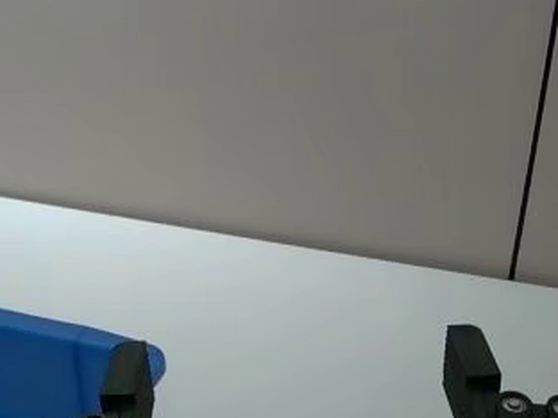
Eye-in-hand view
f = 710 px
[request] How far do you reckon pixel x=331, y=270 is from pixel x=74, y=247?
A) 8.7 in B) 4.0 in
[reply] A)
[request] Pixel x=546, y=293 — depth?
A) 22.0 in B) 34.8 in
[reply] A)
[request] Does pixel x=331, y=270 or pixel x=56, y=354 sit farther from the camera?
A) pixel x=56, y=354 B) pixel x=331, y=270
[reply] B)
[request] Could you estimate how far pixel x=233, y=215 is from the camera?
A) 25.1 in B) 17.9 in
[reply] A)
[request] Which is the closer of the two, pixel x=74, y=247 or pixel x=95, y=402?
A) pixel x=95, y=402 B) pixel x=74, y=247
[reply] A)
